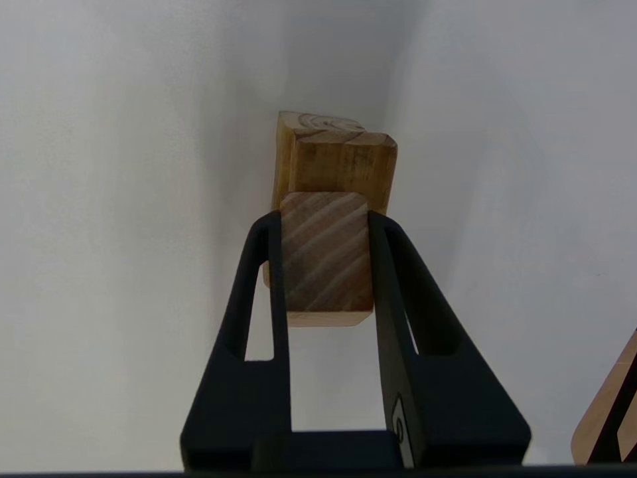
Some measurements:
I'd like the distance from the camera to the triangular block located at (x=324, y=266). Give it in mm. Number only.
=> 114
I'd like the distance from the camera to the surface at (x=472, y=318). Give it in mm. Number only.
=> 214
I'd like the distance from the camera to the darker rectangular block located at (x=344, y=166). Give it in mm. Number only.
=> 118
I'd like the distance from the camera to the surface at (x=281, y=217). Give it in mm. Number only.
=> 117
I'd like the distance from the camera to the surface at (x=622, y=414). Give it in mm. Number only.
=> 322
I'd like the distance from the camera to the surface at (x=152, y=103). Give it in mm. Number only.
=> 149
